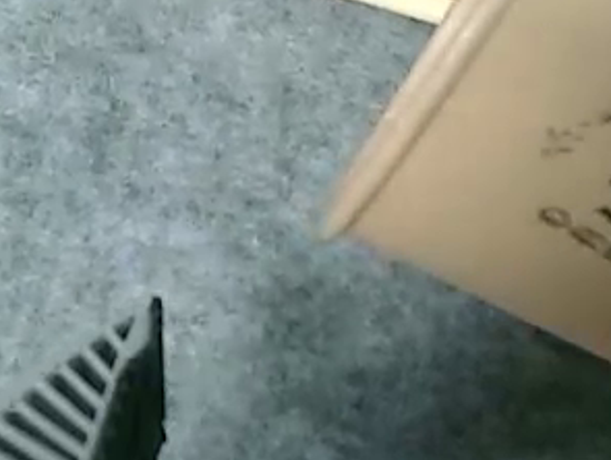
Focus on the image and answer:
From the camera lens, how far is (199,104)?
6.60 inches

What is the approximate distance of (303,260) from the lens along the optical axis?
0.16 metres

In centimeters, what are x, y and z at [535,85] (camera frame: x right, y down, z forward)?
(2.4, -1.5, 9.7)

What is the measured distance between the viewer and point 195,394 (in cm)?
15.7

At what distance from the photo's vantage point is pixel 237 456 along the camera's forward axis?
6.08 inches

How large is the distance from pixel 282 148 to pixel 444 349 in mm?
44

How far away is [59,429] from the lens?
3.67 inches

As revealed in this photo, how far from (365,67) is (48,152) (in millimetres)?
59

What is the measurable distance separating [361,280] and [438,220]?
0.177 feet

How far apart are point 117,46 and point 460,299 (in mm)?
77

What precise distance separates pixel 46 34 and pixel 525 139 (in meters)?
0.10

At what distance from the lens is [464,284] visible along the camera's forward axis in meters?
0.12

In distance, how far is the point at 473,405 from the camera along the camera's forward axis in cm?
15.7

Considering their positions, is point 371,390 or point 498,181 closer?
point 498,181

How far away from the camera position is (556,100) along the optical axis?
9.8 centimetres

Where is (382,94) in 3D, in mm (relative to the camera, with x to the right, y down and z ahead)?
(14, -24, 168)

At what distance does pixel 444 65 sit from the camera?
0.10 meters

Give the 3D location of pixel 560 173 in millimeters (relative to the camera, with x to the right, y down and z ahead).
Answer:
(27, -6, 101)

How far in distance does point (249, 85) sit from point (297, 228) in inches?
1.10

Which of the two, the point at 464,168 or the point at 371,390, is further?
the point at 371,390
